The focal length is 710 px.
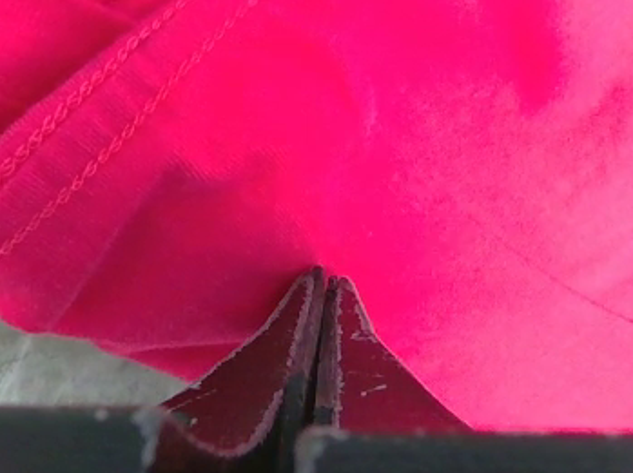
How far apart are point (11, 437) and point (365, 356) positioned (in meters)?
0.069

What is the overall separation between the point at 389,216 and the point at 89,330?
6.9 cm

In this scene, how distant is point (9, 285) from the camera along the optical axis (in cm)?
12.4

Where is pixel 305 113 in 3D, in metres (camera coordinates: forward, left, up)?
(0.142, 0.002, 0.025)

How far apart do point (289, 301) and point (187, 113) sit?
0.039 metres

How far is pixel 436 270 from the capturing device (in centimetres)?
17.4

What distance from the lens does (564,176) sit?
0.181 metres

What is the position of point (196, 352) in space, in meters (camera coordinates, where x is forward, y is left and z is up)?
(0.153, 0.025, -0.025)

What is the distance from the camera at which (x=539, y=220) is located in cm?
18.2

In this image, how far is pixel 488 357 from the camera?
0.634 ft

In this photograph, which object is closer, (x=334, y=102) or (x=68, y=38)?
(x=68, y=38)

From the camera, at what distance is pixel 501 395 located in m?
0.201

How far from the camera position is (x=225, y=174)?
5.42 inches

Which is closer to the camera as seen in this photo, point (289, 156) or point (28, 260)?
point (28, 260)

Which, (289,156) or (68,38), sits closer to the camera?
(68,38)

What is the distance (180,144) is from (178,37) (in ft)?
0.062

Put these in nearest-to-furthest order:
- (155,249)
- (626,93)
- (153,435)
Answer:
(153,435)
(155,249)
(626,93)

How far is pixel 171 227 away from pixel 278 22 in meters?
0.044

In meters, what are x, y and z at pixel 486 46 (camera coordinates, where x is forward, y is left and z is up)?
(0.156, -0.038, 0.043)

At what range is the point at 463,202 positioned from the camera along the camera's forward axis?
0.560 ft

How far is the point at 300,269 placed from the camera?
153 millimetres

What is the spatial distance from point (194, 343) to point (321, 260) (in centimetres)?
3.2

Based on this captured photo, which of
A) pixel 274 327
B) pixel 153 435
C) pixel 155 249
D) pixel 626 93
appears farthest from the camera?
pixel 626 93
